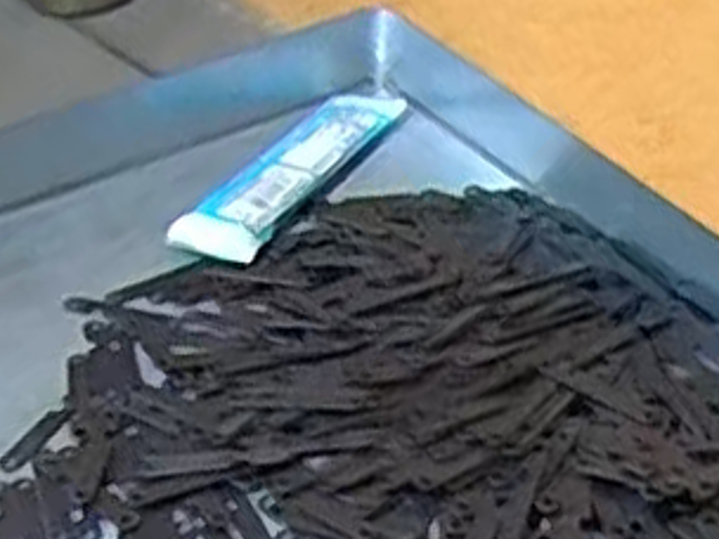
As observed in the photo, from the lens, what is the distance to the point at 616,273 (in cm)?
57.6

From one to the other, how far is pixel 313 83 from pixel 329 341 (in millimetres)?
191

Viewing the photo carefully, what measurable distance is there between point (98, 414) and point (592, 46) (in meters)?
1.33

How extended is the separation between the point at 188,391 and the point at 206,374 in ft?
0.04

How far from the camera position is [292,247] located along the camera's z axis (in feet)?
1.99

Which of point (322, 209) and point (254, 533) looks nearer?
point (254, 533)

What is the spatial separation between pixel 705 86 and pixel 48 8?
4.856ft

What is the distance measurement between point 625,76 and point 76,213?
1.18m

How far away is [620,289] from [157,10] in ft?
7.43

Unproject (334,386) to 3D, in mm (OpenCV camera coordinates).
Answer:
(-9, 43, 529)

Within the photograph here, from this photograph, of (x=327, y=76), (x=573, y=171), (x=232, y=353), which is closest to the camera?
(x=232, y=353)

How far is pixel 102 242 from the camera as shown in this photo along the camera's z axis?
0.62 m

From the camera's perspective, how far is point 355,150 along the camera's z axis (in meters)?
0.66

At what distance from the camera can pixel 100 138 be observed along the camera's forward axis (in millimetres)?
661

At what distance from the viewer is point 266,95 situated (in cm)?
69.0

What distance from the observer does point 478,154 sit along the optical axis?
65.2cm

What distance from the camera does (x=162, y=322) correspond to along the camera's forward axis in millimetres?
577

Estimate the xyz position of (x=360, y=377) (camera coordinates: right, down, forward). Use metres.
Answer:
(0.000, 0.040, 0.530)

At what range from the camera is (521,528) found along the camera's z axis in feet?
1.50

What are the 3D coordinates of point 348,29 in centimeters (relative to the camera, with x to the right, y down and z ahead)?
(-0.5, -11.6, 70.5)

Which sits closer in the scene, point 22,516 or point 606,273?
point 22,516

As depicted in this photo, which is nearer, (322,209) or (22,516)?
(22,516)

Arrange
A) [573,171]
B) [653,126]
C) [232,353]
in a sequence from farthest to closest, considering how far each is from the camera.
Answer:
[653,126] > [573,171] > [232,353]
